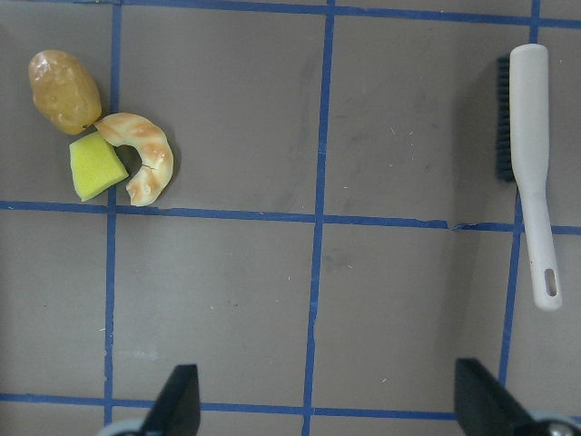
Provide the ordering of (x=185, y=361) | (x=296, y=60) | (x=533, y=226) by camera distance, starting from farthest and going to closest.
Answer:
(x=185, y=361) → (x=296, y=60) → (x=533, y=226)

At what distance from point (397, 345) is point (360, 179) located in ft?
0.68

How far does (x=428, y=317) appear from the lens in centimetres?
50.8

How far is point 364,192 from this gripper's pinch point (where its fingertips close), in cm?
35.4

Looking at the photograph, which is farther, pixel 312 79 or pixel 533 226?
pixel 312 79

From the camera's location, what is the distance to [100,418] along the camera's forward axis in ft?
1.70

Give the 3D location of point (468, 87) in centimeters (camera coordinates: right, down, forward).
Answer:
(20.4, -15.2, 48.4)

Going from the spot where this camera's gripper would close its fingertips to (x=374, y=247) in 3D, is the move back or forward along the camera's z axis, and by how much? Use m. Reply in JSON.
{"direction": "forward", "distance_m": 0.340}

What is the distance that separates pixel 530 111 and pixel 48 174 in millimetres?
541

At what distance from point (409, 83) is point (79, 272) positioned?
17.62 inches

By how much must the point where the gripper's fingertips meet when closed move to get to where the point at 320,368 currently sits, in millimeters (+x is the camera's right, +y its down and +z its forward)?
(22, 124, 353)

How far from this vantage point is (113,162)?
1.526ft

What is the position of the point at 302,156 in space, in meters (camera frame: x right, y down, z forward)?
(0.013, -0.073, 0.491)

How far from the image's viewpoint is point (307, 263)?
502 mm

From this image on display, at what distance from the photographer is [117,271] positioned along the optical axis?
0.50 m

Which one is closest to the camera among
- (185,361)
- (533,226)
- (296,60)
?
(533,226)

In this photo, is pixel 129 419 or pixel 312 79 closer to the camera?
pixel 312 79

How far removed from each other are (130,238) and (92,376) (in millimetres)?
178

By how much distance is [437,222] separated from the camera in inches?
19.61

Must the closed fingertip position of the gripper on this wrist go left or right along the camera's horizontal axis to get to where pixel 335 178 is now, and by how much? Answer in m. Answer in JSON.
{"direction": "right", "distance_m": 0.039}

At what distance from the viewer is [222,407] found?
0.52 meters

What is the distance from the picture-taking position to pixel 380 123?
0.49m

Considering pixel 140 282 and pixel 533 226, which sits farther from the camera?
pixel 140 282

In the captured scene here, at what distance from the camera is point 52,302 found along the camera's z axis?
1.657 feet

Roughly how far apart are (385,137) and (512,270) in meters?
0.22

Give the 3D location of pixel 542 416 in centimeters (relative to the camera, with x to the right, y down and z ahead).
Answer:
(31.2, 24.5, 52.1)

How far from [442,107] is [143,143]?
0.34m
